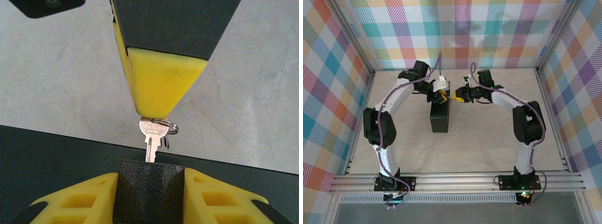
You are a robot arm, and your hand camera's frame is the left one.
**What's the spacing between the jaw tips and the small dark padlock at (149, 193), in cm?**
1.1

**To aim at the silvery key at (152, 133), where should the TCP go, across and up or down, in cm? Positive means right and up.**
0.2, 1.9

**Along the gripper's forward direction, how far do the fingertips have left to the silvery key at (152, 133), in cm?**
1.6

